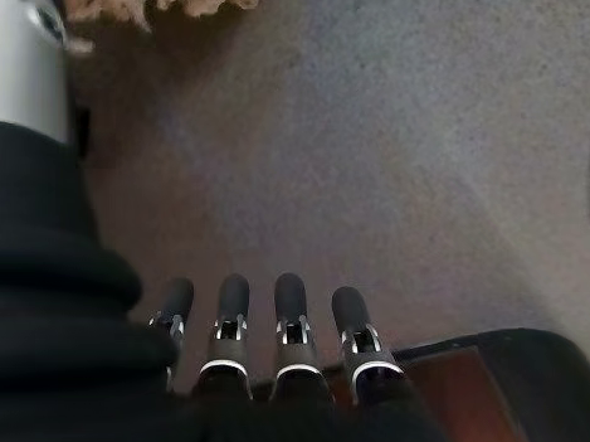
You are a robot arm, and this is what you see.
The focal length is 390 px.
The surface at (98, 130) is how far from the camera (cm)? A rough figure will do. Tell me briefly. The camera sees the surface at (98, 130) at a depth of 51 centimetres.
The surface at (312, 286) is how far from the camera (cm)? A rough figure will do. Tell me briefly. The camera sees the surface at (312, 286) at a depth of 65 centimetres.
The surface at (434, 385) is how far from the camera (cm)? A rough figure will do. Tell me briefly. The camera sees the surface at (434, 385) at a depth of 63 centimetres.
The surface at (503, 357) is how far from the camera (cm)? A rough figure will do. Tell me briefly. The camera sees the surface at (503, 357) at a depth of 61 centimetres.
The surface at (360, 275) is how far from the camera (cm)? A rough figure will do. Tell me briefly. The camera sees the surface at (360, 275) at a depth of 63 centimetres.
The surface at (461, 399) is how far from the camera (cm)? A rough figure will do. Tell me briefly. The camera sees the surface at (461, 399) at a depth of 60 centimetres.
